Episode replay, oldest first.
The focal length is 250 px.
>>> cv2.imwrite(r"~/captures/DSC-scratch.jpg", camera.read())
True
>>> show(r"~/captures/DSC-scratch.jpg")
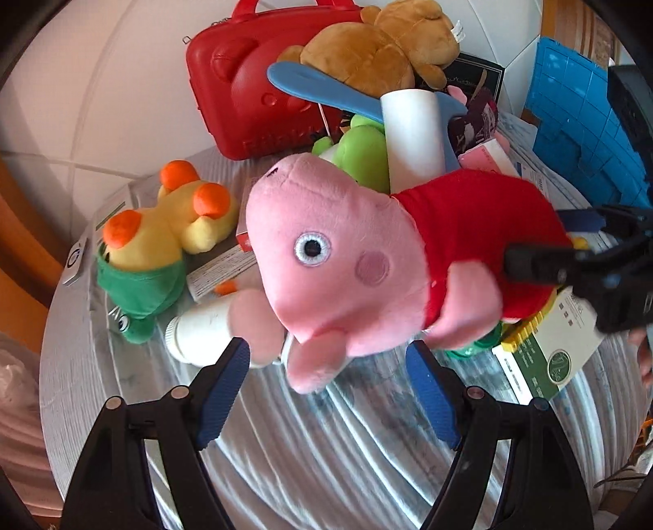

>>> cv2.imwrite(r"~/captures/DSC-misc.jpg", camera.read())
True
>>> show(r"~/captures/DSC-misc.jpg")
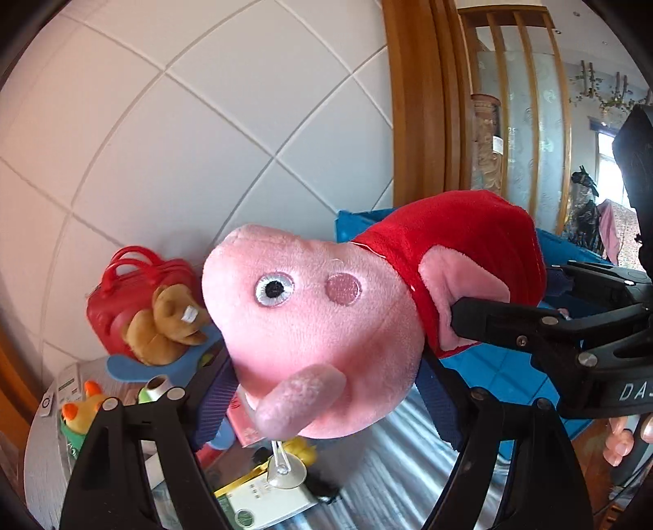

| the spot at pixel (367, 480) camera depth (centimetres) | 30.3 |
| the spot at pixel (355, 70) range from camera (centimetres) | 64.3 |
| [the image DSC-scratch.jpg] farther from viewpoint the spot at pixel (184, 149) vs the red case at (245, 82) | spot at pixel (184, 149) |
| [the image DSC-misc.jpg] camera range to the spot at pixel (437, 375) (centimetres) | 8.9 |
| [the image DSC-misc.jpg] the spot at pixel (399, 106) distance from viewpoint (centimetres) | 69.0 |
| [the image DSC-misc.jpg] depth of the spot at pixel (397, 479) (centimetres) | 29.6 |
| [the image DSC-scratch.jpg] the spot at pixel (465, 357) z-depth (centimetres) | 18.7 |
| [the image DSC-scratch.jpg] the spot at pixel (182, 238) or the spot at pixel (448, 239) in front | spot at pixel (448, 239) |
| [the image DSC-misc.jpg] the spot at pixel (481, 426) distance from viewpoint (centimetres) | 5.8 |
